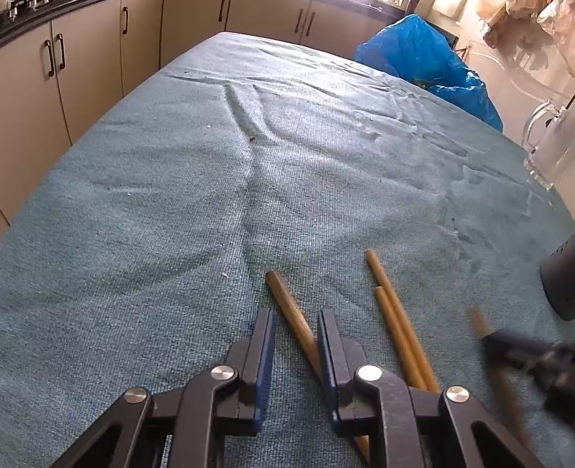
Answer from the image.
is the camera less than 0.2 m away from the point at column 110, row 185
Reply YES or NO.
YES
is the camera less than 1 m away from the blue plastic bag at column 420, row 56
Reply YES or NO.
YES
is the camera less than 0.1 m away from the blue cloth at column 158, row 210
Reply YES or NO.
NO
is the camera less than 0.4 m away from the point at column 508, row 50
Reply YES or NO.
NO
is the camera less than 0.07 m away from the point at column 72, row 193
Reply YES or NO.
NO
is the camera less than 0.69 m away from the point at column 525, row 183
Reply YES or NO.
YES
